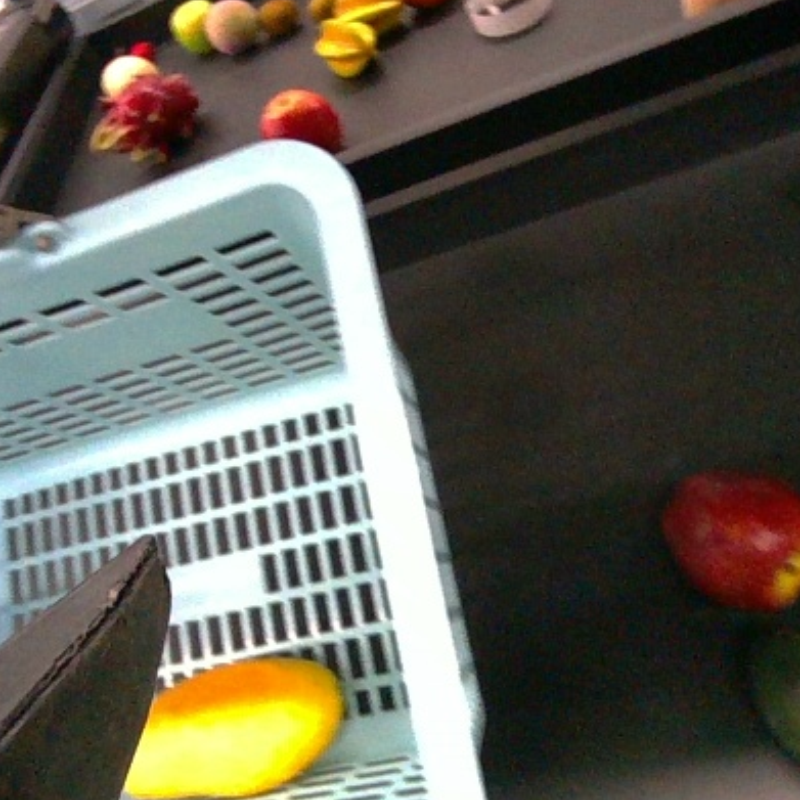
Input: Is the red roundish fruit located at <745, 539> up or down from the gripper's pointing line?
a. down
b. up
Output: a. down
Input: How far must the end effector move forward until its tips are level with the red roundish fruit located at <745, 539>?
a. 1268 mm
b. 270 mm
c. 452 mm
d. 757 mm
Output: b. 270 mm
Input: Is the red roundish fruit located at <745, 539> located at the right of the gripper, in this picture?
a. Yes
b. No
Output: a. Yes
